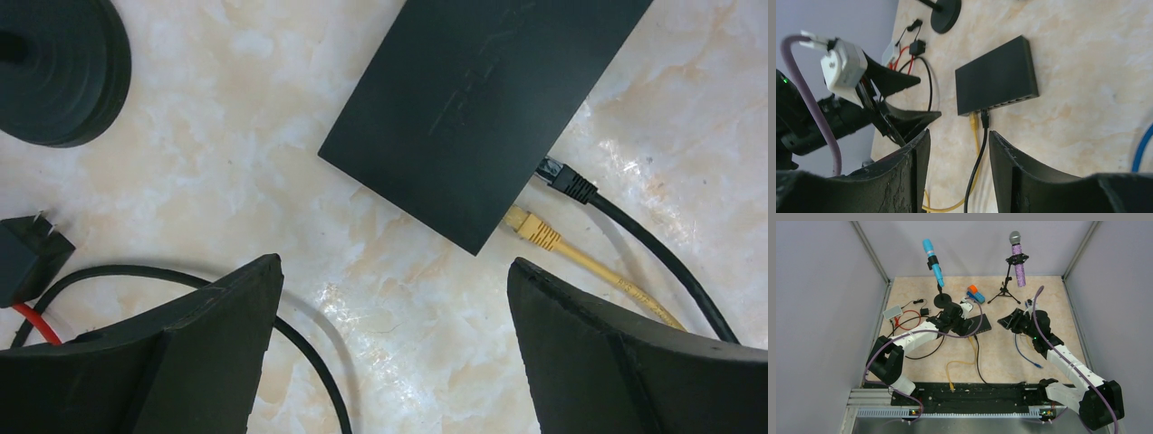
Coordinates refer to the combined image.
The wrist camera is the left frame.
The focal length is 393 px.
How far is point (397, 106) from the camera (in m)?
0.20
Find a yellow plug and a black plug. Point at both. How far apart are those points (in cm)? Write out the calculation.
Yellow plug: pixel (533, 226), depth ≈ 20.6 cm
Black plug: pixel (567, 181), depth ≈ 19.9 cm
Gap across the image ≈ 2.8 cm
Depth gap = 20.6 - 19.9 = 0.7 cm
Distance = sqrt(gap across the image^2 + depth gap^2) = sqrt(2.8^2 + 0.7^2) = 2.9 cm
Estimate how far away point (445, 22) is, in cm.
18.9
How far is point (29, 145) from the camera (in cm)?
25.7
